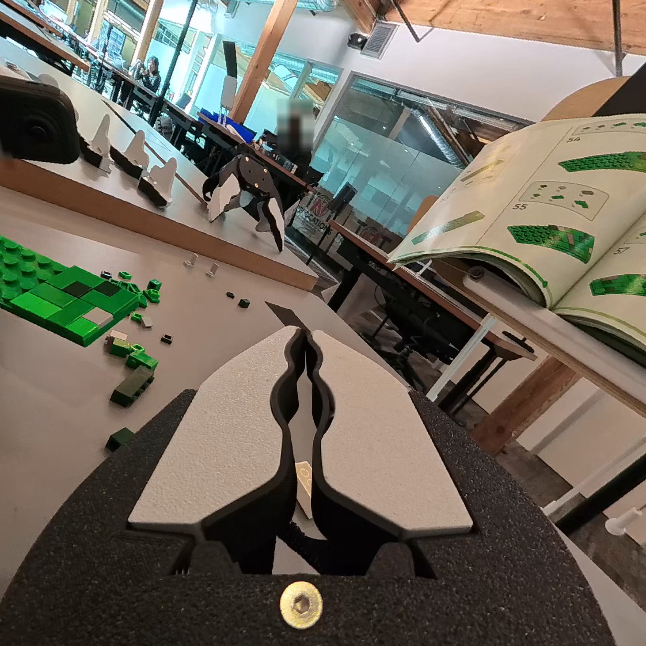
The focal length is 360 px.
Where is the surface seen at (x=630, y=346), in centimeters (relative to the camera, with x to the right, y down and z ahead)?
(21.2, 1.9, 25.9)

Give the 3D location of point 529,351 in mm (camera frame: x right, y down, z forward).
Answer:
(1134, 181, 2039)

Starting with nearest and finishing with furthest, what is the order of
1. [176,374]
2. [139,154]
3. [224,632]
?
[224,632] → [176,374] → [139,154]

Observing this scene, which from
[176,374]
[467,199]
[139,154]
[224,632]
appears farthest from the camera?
[139,154]

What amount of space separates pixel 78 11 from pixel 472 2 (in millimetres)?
5190

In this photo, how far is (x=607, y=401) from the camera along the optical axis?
2974 mm

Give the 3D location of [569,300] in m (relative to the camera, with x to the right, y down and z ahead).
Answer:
(0.184, -0.013, 0.282)

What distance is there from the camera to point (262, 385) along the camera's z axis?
0.10 metres

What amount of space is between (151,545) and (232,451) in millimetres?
23

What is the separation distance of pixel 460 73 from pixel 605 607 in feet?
16.93

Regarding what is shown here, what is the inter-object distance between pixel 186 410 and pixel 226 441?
0.051 feet

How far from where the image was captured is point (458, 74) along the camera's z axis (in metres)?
4.36

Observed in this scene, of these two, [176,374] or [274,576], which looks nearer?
[274,576]

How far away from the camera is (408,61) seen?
4840 millimetres

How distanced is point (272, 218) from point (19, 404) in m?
0.54

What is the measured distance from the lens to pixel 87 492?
0.06m

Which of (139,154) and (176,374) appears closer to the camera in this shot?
(176,374)

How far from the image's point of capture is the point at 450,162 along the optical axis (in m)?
4.50

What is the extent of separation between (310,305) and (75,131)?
39.1 cm

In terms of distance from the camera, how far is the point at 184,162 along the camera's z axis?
1.01m

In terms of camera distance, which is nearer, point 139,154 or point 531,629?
point 531,629

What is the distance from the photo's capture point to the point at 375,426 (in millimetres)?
83

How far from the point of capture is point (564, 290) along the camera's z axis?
28.7 centimetres
